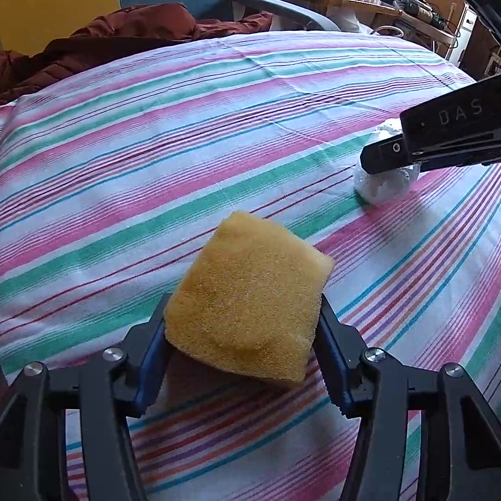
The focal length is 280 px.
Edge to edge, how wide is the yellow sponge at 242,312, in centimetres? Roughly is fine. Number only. 5
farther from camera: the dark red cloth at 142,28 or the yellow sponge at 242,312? dark red cloth
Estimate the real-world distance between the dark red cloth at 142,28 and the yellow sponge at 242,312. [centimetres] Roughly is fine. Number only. 49
